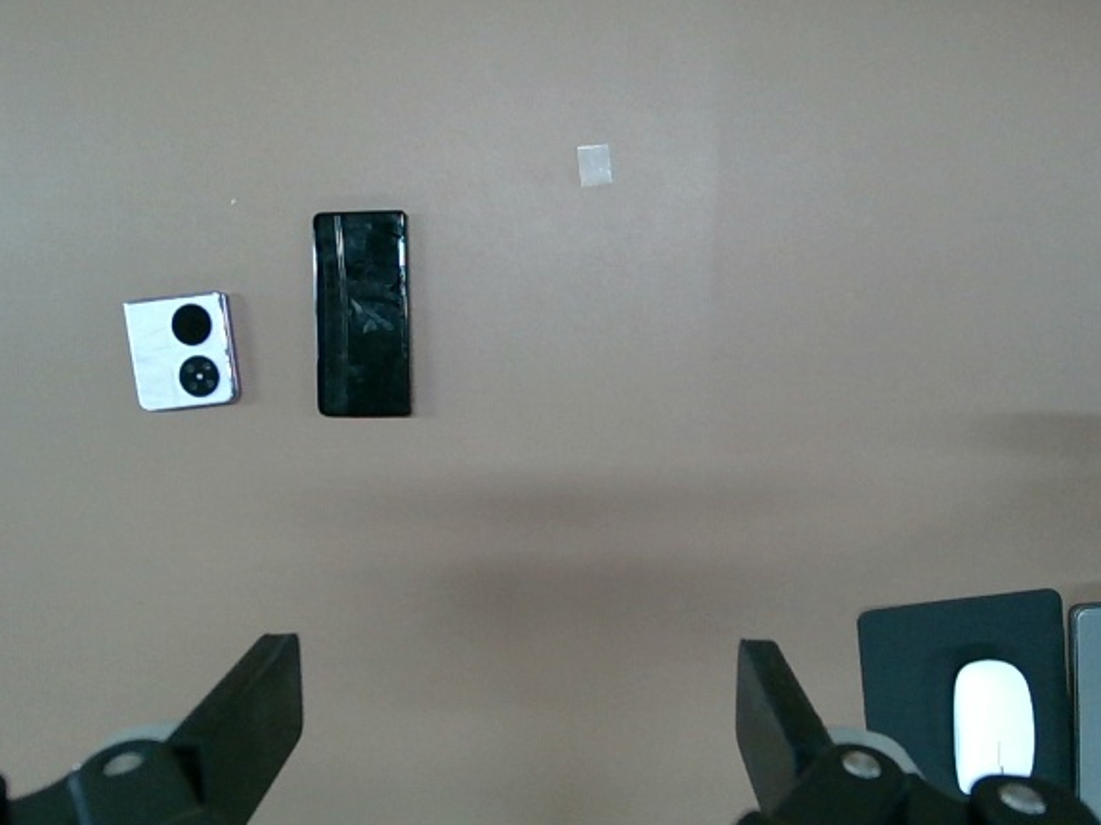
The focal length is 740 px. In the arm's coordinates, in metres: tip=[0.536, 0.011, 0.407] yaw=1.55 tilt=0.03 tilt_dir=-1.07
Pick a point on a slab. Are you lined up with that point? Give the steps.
Slab: pixel (366, 312)
Spot straight below the gripper: (570, 399)
Gap right in the picture ≈ -0.155 m
Gap up in the picture ≈ 0.072 m
Picture right, in the arm's axes = (cos(yaw), sin(yaw)) = (cos(1.55), sin(1.55)) = (0.021, 1.000)
Picture up, in the arm's axes = (-sin(yaw), cos(yaw)) = (-1.000, 0.021)
Move = gap right × picture right + gap up × picture up = -0.155 × (0.021, 1.000) + 0.072 × (-1.000, 0.021) = (-0.075, -0.153) m
Target = tip + move = (0.536, 0.011) + (-0.075, -0.153) = (0.461, -0.142) m
Distance to move = √((-0.075)² + (-0.153)²) = 0.170 m
Lined up (within 0.02 m)? 0.170 ≥ 0.02, so no
